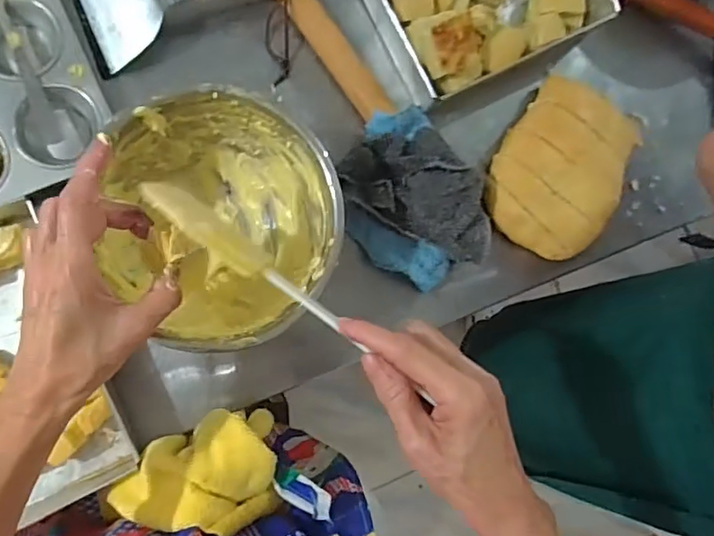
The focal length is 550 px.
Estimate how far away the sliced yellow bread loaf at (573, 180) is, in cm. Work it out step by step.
Endpoints: (604, 95), (518, 246)
Real span ≈ 16.9 cm
Span in the image = √((604 - 518)² + (246 - 95)²) = 174 px
Distance = focal length · real span / span in the image = 550 · 16.9 / 174 = 53.4 cm
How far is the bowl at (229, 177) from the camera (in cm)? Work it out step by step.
Endpoints: (221, 87), (221, 351)
Real span ≈ 21.5 cm
Span in the image = 351 - 87 = 264 px
Distance = focal length · real span / span in the image = 550 · 21.5 / 264 = 44.8 cm
